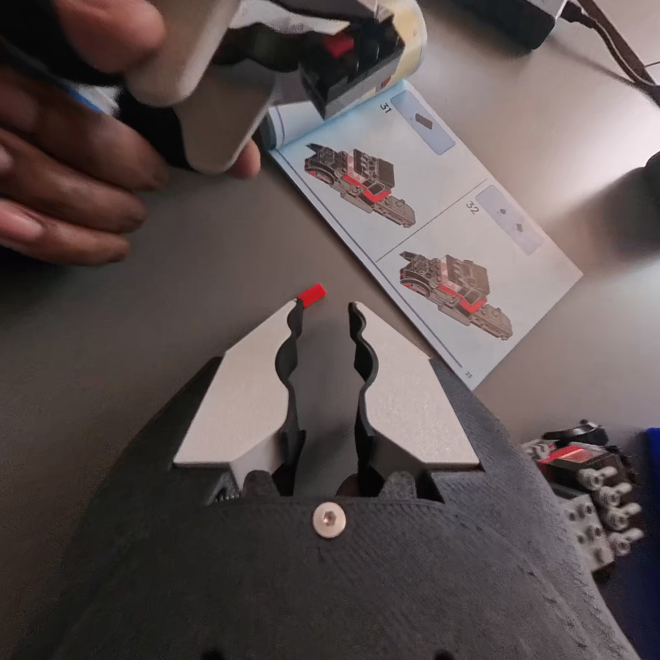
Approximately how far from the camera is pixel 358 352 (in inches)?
4.27

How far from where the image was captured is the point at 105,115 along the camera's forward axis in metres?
0.099

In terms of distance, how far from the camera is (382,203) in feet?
0.599

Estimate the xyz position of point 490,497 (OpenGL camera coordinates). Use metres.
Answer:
(0.034, -0.035, -0.058)

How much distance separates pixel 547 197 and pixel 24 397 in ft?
1.116

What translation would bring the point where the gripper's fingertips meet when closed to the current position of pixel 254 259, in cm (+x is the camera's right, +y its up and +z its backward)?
(-4.3, 2.7, -0.9)

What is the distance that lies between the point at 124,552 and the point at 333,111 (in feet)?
0.431

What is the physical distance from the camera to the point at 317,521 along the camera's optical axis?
51 millimetres

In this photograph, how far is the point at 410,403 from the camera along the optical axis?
79mm

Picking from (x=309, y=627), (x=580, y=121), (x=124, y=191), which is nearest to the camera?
(x=309, y=627)

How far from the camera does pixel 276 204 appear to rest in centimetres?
17.2

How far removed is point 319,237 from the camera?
17.1 centimetres

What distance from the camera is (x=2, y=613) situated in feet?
0.364

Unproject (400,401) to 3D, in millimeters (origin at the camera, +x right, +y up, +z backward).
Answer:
(20, -21, -80)

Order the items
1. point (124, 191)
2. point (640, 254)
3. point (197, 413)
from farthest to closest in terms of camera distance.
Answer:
point (640, 254) → point (124, 191) → point (197, 413)

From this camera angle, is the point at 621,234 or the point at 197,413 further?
the point at 621,234

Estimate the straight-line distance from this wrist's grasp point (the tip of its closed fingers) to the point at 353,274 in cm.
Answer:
3.0

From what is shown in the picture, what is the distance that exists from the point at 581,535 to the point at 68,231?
0.737ft

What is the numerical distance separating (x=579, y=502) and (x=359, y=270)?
14.6 centimetres

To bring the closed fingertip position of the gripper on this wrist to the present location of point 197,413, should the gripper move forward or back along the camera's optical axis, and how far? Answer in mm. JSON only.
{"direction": "back", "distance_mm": 79}

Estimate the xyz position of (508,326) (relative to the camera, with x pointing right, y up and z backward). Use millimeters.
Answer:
(114, 2, -177)

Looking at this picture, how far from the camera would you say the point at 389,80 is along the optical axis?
0.611 feet

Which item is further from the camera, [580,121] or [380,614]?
[580,121]

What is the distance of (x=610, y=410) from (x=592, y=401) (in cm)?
1.3

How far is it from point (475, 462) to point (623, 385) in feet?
0.641

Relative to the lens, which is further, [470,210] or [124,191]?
[470,210]

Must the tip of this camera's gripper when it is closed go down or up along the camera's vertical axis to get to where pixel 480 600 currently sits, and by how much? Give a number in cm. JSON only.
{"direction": "down", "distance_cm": 5.6}
